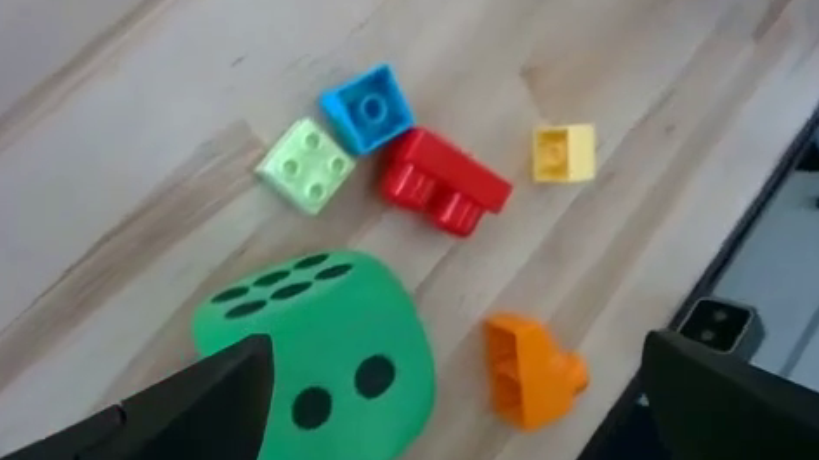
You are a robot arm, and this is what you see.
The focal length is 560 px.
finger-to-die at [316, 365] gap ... 109 millimeters
